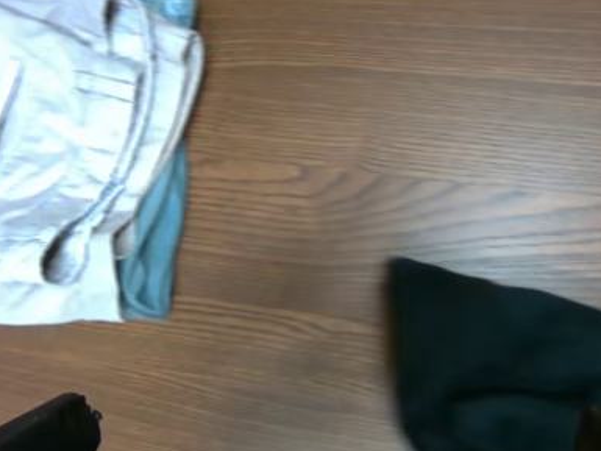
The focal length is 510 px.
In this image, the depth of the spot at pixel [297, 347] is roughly 426 mm.
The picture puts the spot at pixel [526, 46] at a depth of 414 mm.
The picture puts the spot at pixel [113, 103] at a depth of 402 mm.
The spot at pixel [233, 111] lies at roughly 455 mm from the camera.
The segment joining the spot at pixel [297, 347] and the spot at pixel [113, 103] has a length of 242 mm.
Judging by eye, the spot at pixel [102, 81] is 401 mm from the camera.
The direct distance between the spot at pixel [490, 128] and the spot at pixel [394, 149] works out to 81 mm.
